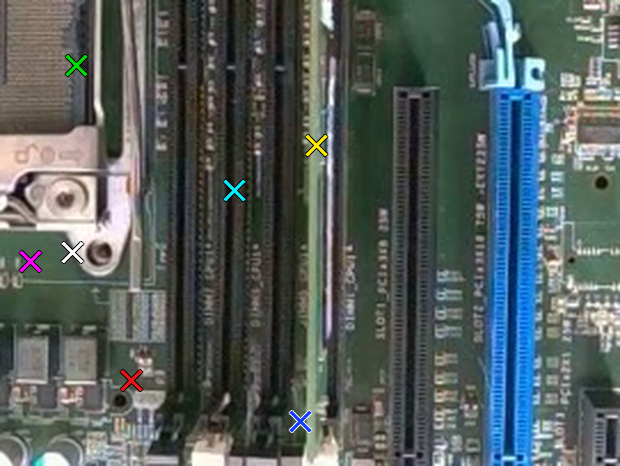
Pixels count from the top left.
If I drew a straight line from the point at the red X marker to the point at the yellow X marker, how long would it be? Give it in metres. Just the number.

0.067

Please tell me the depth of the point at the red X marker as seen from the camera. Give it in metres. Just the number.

0.204

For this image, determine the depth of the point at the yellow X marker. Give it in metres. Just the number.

0.183

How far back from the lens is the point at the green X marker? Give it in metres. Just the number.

0.192

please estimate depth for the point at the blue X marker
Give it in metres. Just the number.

0.198

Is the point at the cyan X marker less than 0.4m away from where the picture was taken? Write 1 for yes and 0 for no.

1

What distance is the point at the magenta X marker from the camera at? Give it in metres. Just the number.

0.202

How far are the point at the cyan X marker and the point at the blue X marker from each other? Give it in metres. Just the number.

0.051

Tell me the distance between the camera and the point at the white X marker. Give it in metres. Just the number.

0.201

